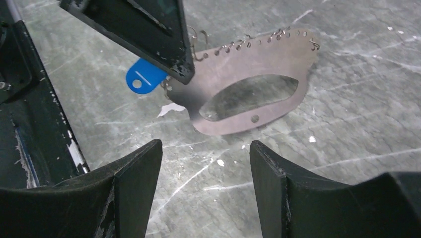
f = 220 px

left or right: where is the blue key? left
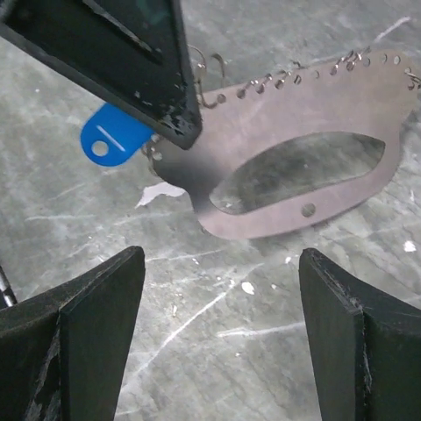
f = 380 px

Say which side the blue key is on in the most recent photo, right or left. left
